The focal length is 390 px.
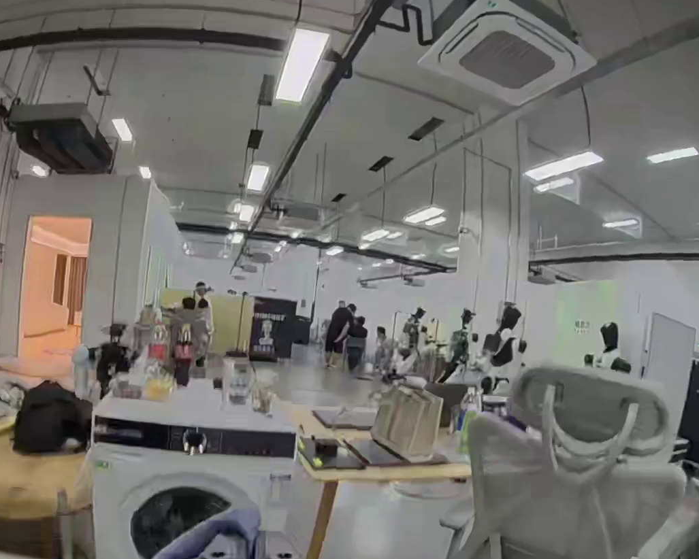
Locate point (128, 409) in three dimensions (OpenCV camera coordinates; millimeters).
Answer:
(-601, 346, 895)

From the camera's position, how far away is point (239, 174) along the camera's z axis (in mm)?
7527

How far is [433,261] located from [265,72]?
461.6 centimetres

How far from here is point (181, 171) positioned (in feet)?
23.27

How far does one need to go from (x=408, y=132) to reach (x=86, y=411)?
752.8 cm

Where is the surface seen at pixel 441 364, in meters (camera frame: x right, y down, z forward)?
(1.389, 1.187, 5.615)

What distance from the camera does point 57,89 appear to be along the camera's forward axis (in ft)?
15.11

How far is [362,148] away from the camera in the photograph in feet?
25.80

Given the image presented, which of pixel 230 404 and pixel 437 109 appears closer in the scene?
pixel 230 404

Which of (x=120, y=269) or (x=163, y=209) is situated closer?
(x=120, y=269)

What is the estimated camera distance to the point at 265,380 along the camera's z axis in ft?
3.73

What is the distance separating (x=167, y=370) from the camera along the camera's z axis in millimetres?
1177

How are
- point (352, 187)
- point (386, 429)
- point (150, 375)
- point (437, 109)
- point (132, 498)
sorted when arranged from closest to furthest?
point (132, 498)
point (150, 375)
point (386, 429)
point (437, 109)
point (352, 187)

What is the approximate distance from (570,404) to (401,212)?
7.57 metres

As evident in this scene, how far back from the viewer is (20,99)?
3804mm

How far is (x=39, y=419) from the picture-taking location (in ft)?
2.34

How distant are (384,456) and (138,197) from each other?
5.52 meters

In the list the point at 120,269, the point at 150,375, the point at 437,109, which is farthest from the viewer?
the point at 437,109

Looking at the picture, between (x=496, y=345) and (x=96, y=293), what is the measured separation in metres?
5.26

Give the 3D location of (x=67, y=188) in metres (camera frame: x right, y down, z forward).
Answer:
(-4.068, -1.618, 4.715)

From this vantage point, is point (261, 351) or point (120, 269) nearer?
point (120, 269)

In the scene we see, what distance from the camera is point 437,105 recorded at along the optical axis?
21.109 feet

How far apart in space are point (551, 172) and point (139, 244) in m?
5.79
